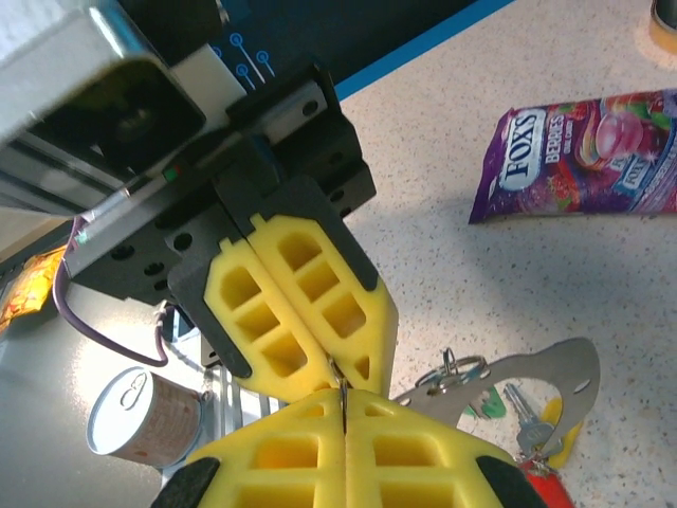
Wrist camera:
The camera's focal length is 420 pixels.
true width of the tin can at (144,417)	9.5 centimeters
depth at the red clip	24.5 centimeters
farther from camera (the small silver key vs the tin can at (144,417))	the tin can
